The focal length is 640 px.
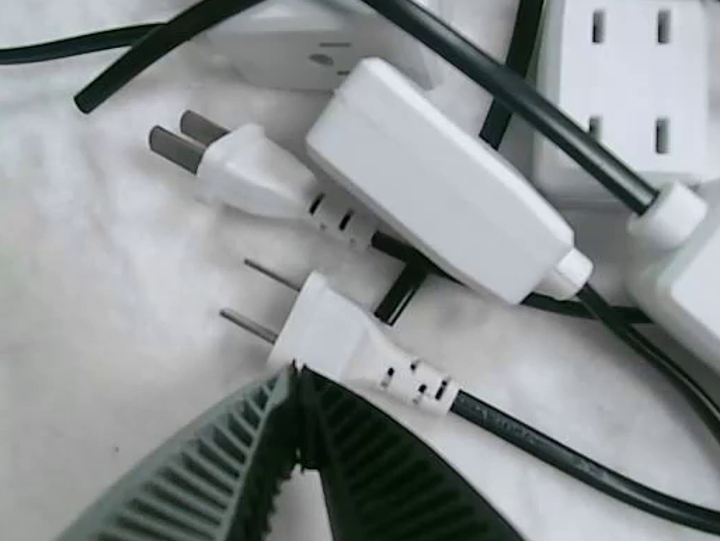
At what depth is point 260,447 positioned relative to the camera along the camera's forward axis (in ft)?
0.348

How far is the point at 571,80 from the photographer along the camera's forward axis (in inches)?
5.02

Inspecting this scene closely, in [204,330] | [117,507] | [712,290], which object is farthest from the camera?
[204,330]

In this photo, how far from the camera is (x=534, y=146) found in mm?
131

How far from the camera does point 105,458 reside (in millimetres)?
133

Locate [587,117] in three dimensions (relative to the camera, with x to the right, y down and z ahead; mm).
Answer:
(44, -30, 126)

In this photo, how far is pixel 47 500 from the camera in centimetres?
13.4

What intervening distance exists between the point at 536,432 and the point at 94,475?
0.090 metres

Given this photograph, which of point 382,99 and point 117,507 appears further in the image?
point 382,99

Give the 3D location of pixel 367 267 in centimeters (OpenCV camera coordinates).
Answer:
(0.1, -0.1, 13.0)

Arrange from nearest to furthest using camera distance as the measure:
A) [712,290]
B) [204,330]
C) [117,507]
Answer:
[117,507] → [712,290] → [204,330]

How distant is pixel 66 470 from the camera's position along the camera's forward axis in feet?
0.438

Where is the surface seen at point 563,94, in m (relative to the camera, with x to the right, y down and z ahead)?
(0.040, -0.034, 0.127)

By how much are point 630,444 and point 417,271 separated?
0.166 ft

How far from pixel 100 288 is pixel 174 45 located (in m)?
0.054

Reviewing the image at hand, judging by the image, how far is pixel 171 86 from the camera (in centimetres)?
13.9

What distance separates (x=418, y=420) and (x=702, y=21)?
0.095m

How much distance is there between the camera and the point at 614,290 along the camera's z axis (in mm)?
127

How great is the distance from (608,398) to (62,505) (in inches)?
4.44

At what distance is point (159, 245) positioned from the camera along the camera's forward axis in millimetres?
136

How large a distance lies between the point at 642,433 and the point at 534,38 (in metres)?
0.080

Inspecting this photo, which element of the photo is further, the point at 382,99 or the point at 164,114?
the point at 164,114
